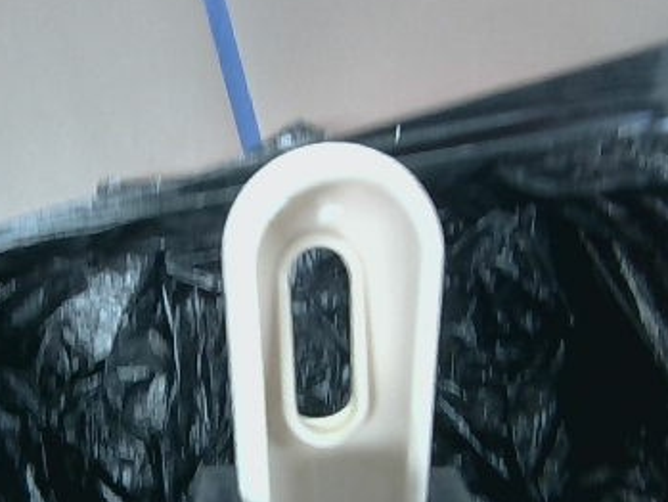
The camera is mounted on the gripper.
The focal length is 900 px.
If I'm looking through this camera, how far away is point (460, 320), in inches? No need to be exact. Number only. Answer: 16
Which has the lower depth value, point (104, 144) or point (389, 276)? Answer: point (389, 276)
Estimate the distance from the camera to point (85, 100). (in inches) No need to be exact. Number only. Answer: 16
distance camera point (502, 349)
(in inches) No need to be exact. Number only. Answer: 16
Depth of point (152, 435) from the viewer, in inches? No need to be exact. Number only. Answer: 15
distance from camera to point (665, 418), in inches? No need to be exact. Number only. Answer: 15
How long would a straight line from point (104, 144) to point (389, 276) be, in inches? No need to be exact. Number only. Answer: 12
